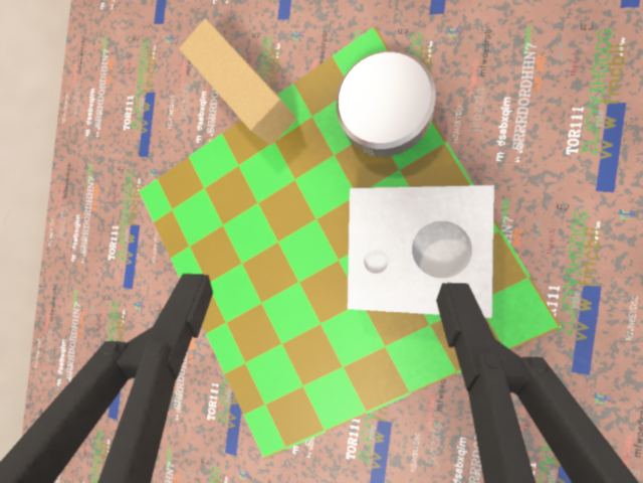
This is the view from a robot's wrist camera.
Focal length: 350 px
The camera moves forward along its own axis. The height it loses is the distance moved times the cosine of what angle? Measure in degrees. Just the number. 14
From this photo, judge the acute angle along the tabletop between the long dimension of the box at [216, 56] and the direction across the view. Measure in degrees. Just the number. 48
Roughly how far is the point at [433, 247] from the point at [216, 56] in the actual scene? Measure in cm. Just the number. 26.1
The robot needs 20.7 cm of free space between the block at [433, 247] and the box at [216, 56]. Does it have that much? no
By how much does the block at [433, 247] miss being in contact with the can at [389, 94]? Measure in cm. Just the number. 3.4
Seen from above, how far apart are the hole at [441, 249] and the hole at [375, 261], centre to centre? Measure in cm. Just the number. 5.3
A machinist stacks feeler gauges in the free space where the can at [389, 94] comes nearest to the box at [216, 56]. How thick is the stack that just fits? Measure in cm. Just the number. 4.5
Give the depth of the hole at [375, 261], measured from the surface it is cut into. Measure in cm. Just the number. 0.7
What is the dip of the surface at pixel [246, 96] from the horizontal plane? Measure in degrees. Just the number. 0
